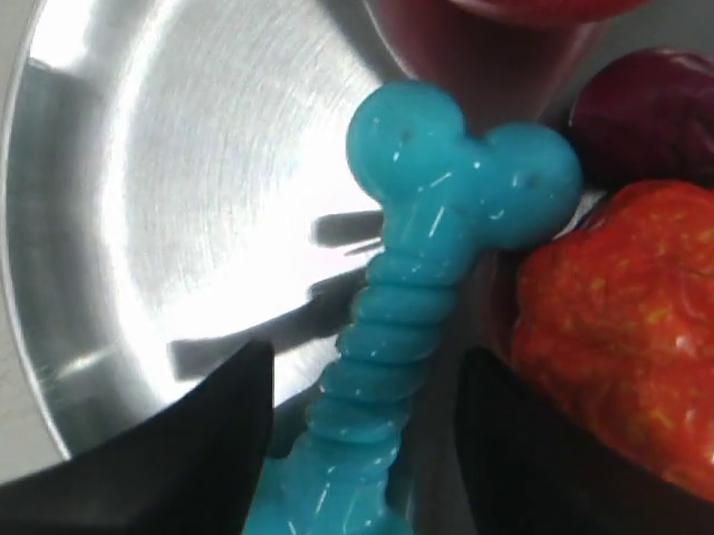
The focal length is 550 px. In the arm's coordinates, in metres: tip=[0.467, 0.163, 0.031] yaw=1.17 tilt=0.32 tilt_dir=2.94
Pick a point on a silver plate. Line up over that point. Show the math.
Silver plate: pixel (190, 217)
Going straight down, the gripper lands at: (364, 385)
Error right in the picture ≈ -0.051 m
Error up in the picture ≈ 0.038 m
Picture right, in the arm's axes = (cos(yaw), sin(yaw)) = (cos(1.17), sin(1.17)) = (0.390, 0.921)
Picture up, in the arm's axes = (-sin(yaw), cos(yaw)) = (-0.921, 0.390)
Move = error right × picture right + error up × picture up = -0.051 × (0.390, 0.921) + 0.038 × (-0.921, 0.390) = (-0.055, -0.032) m
New position = tip + move = (0.467, 0.163) + (-0.055, -0.032) = (0.412, 0.131) m
Distance to move = √((-0.055)² + (-0.032)²) = 0.064 m
Lined up to begin with (within 0.02 m)? 0.064 ≥ 0.02, so no
